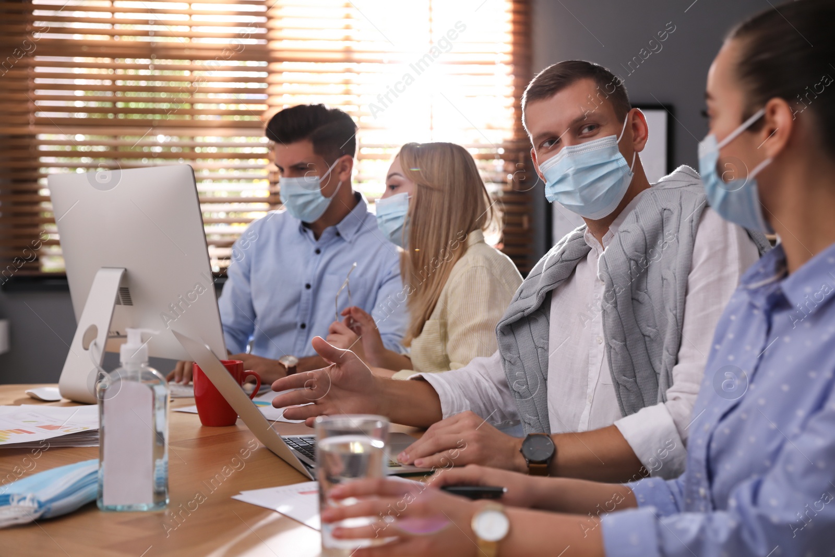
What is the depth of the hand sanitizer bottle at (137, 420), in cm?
78.3
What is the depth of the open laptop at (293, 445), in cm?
95.9
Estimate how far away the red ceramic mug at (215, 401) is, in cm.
126.1
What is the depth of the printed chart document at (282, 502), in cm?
82.1
